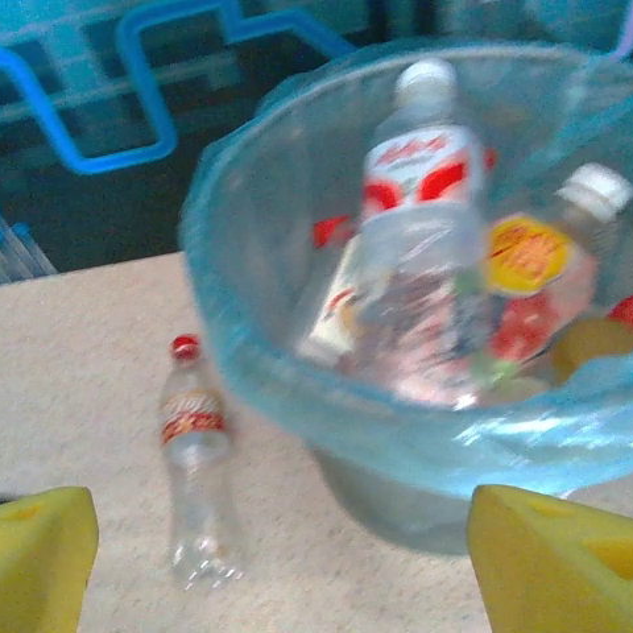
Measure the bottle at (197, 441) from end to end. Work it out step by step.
Physical size ≈ 24.0 cm
Opposite edges: (189, 334), (209, 586)
Size in the image = √((209 − 189)² + (586 − 334)²) = 253 px
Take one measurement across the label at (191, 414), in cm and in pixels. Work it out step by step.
Physical size ≈ 5.5 cm
Opposite edges: (163, 420), (223, 408)
Size in the image = √((223 − 163)² + (420 − 408)²) = 61 px
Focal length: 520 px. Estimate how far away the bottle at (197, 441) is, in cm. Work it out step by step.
Depth = focal length × physical size ÷ size in the image = 520 × 24.0 ÷ 253 = 49.3 cm
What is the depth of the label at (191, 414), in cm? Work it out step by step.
Depth = focal length × physical size ÷ size in the image = 520 × 5.5 ÷ 61 = 46.9 cm
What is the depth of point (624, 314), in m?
0.249
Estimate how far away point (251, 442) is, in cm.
50.3
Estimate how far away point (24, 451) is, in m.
0.555
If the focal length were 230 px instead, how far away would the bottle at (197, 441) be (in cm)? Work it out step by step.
Depth = focal length × physical size ÷ size in the image = 230 × 24.0 ÷ 253 = 21.8 cm
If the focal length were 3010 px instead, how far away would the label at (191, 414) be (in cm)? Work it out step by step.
Depth = focal length × physical size ÷ size in the image = 3010 × 5.5 ÷ 61 = 271.4 cm
